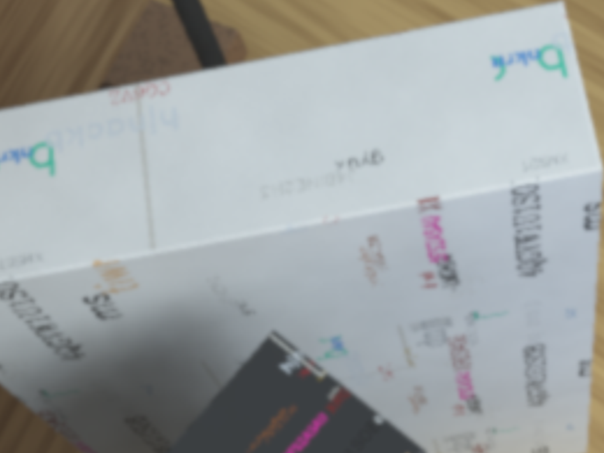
1. I need to know if the surface at [110, 193] is closer than 80cm to the camera. True or false?
true
2. Which has the larger distance to the camera, the surface at [196, 379] or the box at [289, 224]?
the surface at [196, 379]
3. i need the depth for the surface at [591, 54]
I need it in cm.
roughly 72.6cm
4. What's the camera's distance to the surface at [324, 375]? I need it in cm.
roughly 39.0cm
5. the camera and the surface at [549, 108] more than 80cm apart? True or false?
false
